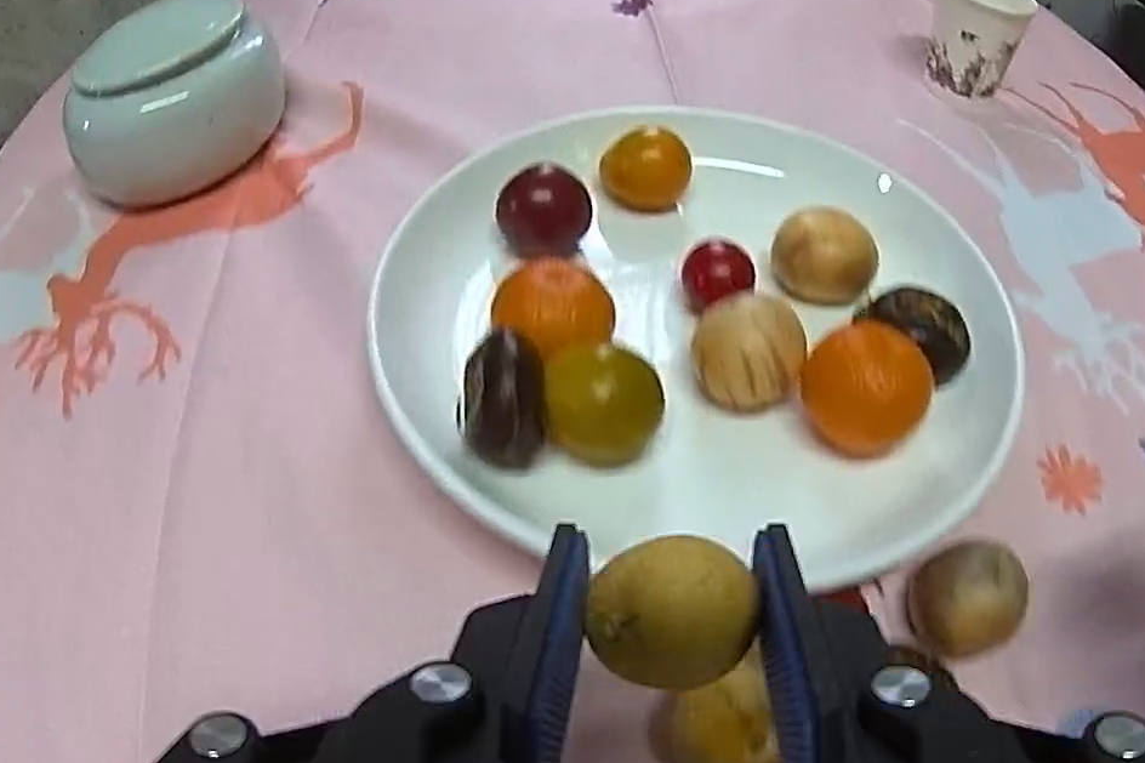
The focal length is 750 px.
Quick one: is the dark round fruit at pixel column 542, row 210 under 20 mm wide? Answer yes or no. No.
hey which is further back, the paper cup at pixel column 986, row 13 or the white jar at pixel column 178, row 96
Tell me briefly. The paper cup lies farther out.
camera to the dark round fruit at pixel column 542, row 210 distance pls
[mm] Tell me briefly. 302 mm from the camera.
